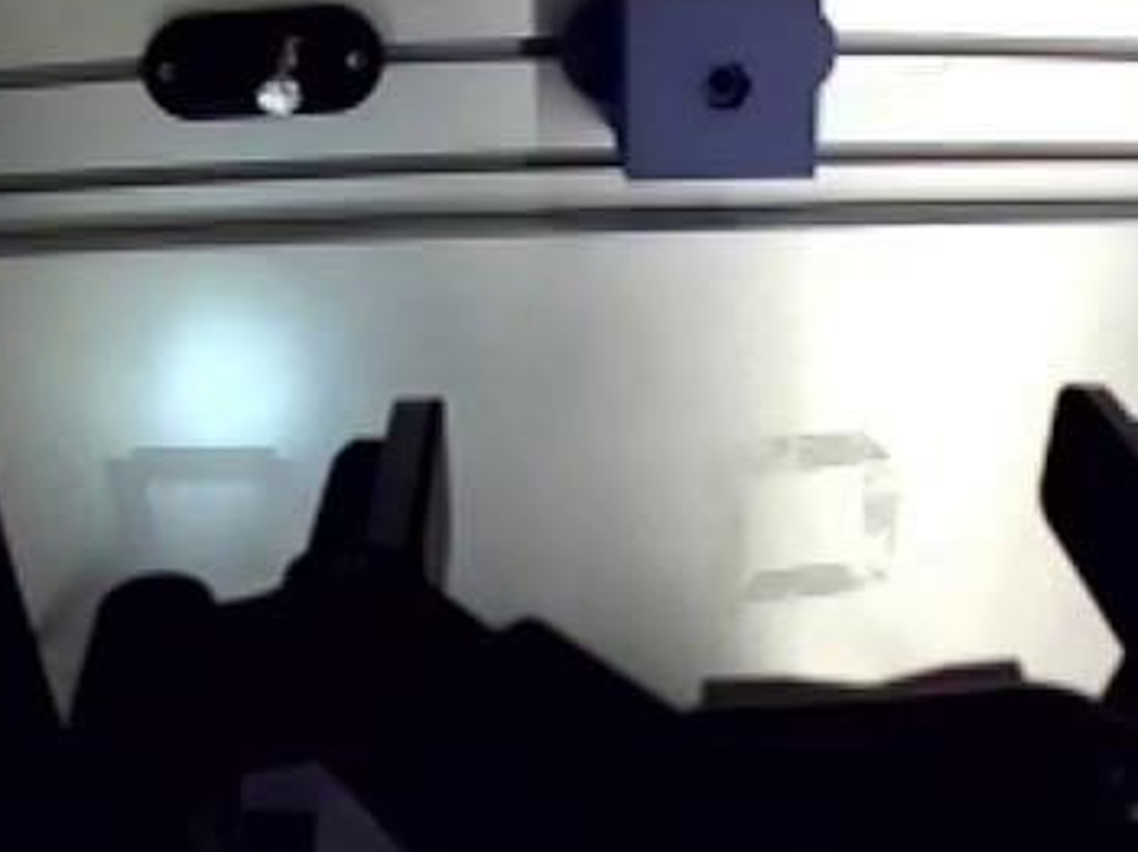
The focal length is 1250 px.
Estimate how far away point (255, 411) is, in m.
0.576
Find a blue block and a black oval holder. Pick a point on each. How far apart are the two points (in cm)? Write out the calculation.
Blue block: pixel (697, 34), depth ≈ 45.3 cm
Black oval holder: pixel (271, 60), depth ≈ 50.9 cm
Offset in the image plane ≈ 17.0 cm
Depth offset = 50.9 - 45.3 = 5.6 cm
Straight-line distance = √(offset in the image plane² + depth offset²) = √(17.0² + 5.6²) = 17.9 cm
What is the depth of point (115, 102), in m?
0.528
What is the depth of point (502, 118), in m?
0.535
